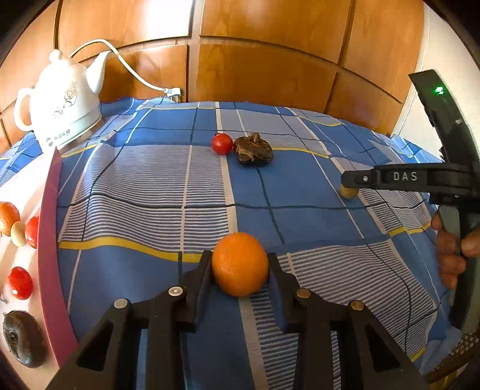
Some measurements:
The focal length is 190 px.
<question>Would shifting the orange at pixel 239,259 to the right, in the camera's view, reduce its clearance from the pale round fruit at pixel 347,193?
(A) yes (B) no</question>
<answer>A</answer>
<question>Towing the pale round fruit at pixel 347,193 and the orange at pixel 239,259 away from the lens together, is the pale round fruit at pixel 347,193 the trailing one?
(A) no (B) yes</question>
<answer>A</answer>
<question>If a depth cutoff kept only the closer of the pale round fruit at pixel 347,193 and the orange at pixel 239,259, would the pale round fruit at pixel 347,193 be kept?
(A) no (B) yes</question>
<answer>A</answer>
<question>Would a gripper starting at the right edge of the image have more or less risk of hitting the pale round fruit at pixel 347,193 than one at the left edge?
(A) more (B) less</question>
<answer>A</answer>
